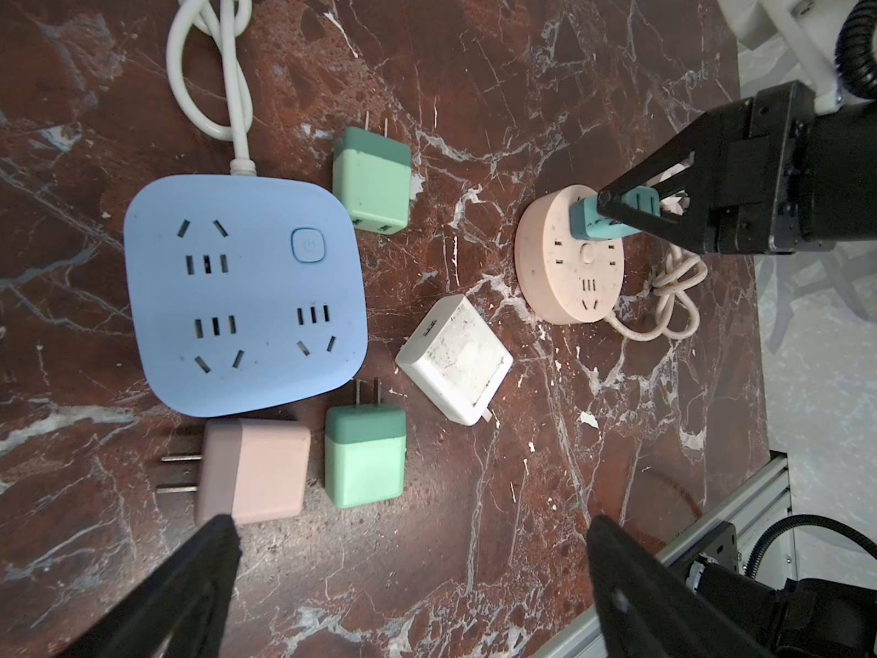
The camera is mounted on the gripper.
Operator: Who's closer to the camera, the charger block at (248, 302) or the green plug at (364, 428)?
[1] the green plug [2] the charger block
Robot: [2]
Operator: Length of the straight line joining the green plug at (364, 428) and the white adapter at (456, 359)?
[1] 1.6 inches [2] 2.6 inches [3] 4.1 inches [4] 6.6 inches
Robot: [2]
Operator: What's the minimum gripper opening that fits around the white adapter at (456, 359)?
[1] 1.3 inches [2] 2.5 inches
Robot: [2]
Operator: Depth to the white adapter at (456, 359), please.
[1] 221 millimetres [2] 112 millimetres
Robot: [1]
